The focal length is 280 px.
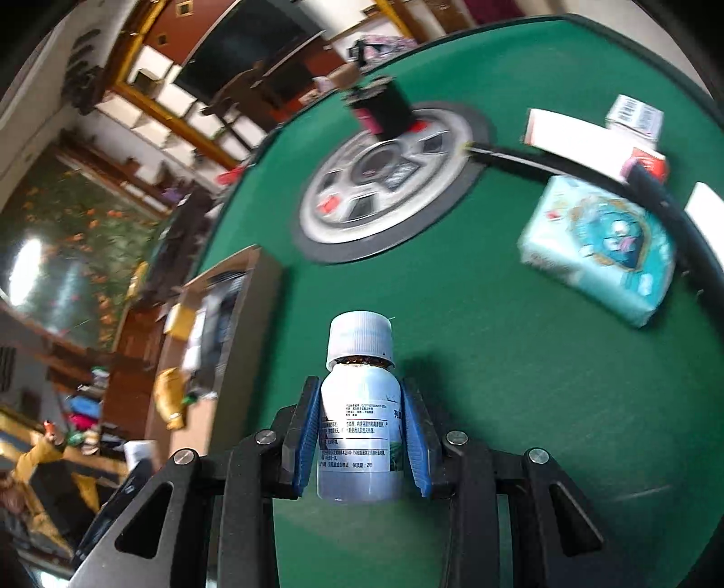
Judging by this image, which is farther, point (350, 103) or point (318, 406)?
point (350, 103)

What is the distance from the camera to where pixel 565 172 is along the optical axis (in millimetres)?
110

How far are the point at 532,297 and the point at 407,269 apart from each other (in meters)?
0.081

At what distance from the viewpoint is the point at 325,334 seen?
197mm

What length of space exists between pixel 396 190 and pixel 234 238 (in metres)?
0.310

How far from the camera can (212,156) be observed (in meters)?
2.276

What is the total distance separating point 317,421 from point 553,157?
188 mm

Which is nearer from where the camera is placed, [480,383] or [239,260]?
[480,383]

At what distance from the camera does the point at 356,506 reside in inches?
5.10

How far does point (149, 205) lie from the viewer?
2427 millimetres

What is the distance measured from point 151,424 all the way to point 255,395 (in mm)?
226

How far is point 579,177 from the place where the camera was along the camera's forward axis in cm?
10.3

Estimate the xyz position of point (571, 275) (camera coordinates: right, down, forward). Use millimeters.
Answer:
(99, -17, 100)

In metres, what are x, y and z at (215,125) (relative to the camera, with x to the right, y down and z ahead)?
(-1.406, -1.834, 2.010)

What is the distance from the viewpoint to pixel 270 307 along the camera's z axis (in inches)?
9.87

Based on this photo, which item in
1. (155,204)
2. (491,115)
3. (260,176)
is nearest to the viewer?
(491,115)

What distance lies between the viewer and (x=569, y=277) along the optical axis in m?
0.102

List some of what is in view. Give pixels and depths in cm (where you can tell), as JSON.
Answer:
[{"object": "teal tissue pack", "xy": [597, 253]}, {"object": "green table", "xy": [498, 362], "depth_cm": 11.9}, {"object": "black pen", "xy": [543, 163], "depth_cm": 12.1}, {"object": "dark ink bottle", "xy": [385, 109], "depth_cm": 22.0}, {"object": "white ribbed cap", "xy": [360, 337], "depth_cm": 10.5}]
